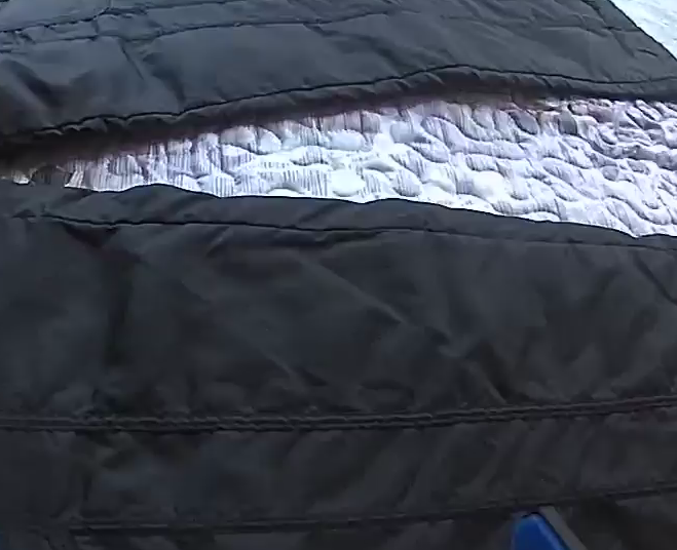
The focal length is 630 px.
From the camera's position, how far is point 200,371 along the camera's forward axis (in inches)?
9.47

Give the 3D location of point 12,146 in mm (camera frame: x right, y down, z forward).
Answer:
(-165, -70, 289)

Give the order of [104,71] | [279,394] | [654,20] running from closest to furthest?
[279,394] < [104,71] < [654,20]

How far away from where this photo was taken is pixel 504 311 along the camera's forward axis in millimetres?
279

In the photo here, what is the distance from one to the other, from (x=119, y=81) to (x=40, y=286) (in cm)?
13.8

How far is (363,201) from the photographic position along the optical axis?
322 millimetres

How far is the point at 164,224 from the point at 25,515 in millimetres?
140

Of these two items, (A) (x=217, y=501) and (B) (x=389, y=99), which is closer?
(A) (x=217, y=501)

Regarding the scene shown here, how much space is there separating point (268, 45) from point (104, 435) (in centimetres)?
25.7

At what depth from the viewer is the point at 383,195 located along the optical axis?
32.7cm

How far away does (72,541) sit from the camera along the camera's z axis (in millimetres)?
194

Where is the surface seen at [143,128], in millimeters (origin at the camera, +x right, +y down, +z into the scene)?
(-100, -79, 314)

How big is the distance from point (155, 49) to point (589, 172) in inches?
10.87

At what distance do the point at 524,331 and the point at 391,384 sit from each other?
0.227 ft

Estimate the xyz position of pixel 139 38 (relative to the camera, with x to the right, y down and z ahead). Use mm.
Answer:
(-119, -151, 360)

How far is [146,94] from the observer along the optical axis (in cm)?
32.2

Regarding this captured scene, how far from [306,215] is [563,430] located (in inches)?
5.88

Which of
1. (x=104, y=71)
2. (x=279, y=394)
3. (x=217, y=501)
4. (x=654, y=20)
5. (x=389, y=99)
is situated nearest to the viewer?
(x=217, y=501)

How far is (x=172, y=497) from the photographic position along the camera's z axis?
21.1 cm

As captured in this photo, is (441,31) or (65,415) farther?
(441,31)

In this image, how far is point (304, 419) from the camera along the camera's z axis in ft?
0.779

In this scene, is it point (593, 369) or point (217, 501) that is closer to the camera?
point (217, 501)

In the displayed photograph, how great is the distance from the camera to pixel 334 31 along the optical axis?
39.0 centimetres
